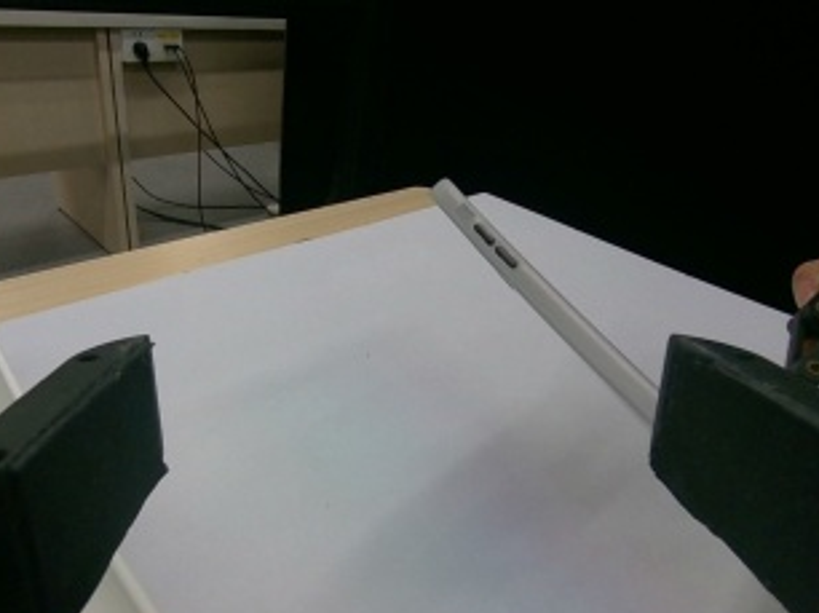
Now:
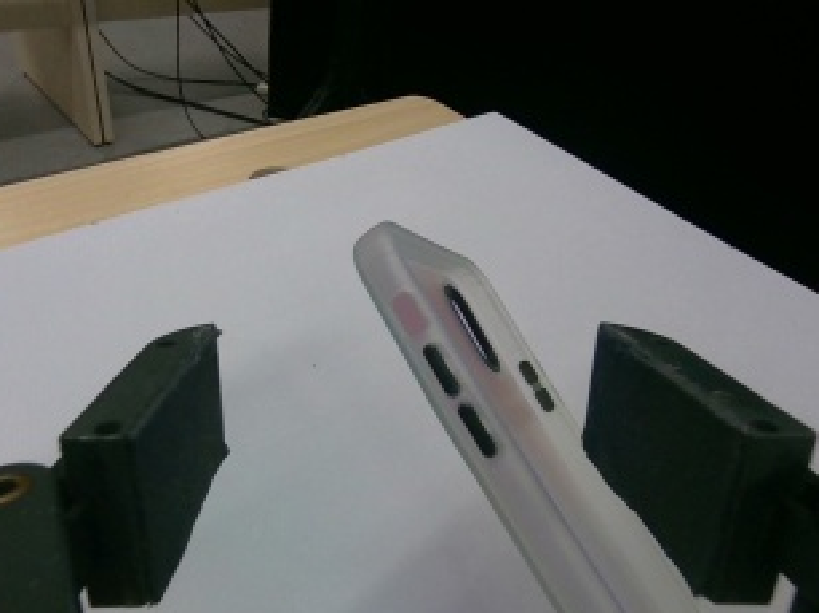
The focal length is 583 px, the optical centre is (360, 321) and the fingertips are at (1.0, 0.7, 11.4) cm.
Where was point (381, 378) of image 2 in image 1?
[423, 359]
